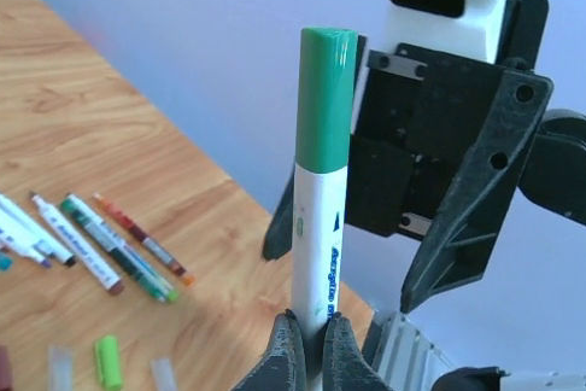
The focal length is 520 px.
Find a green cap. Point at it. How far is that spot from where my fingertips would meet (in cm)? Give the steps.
Where the fingertips would meet: pixel (317, 328), depth ≈ 14.9 cm
Green cap: pixel (329, 59), depth ≈ 10.8 cm
Forward = object depth − fingertip depth = 10.8 − 14.9 = -4.1 cm
Right of the fingertips ≈ 0.3 cm
Down from the fingertips ≈ -6.0 cm
Total distance = √(forward² + right² + down²) = √((-4.1)² + 0.3² + (-6.0)²) = 7.3 cm
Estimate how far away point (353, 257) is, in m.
0.737
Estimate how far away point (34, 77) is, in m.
0.538
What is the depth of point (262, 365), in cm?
10.5
